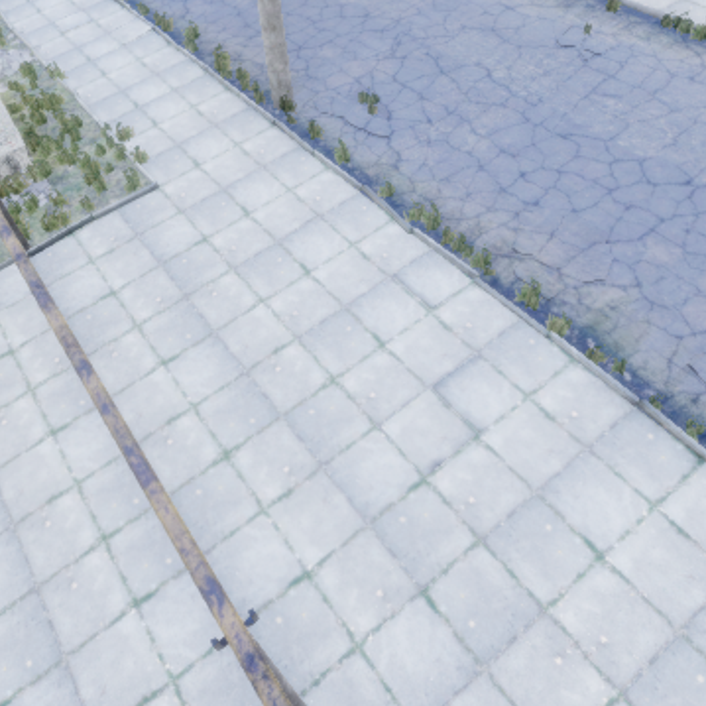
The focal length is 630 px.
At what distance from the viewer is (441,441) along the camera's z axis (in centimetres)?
935

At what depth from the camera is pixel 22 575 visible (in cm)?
843

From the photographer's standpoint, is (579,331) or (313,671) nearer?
(313,671)

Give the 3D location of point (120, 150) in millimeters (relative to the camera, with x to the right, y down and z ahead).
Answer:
(-5149, -4494, 12953)

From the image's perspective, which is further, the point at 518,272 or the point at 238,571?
the point at 518,272

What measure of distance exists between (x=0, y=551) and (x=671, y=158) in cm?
1315

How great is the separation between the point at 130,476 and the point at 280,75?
896 cm

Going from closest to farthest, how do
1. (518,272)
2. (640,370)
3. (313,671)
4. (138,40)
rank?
1. (313,671)
2. (640,370)
3. (518,272)
4. (138,40)

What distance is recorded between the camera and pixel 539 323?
10411mm

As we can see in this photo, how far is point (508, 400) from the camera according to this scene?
9689 mm

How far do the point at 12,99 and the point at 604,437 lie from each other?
15337mm

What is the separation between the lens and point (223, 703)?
771 cm

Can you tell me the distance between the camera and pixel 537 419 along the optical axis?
9.53 metres

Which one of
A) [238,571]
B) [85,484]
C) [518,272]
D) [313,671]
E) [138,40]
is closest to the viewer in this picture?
[313,671]

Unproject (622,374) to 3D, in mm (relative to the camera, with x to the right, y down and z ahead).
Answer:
(3827, 229, 9829)

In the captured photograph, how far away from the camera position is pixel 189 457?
30.5 feet

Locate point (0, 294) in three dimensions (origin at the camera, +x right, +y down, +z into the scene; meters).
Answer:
(-6.65, -1.11, 11.07)

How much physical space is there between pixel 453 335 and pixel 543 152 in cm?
484

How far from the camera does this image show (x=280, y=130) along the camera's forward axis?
13.4m

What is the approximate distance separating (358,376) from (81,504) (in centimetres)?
448

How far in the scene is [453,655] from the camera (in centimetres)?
797

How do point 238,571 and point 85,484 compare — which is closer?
point 238,571

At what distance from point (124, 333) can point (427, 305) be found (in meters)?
5.18
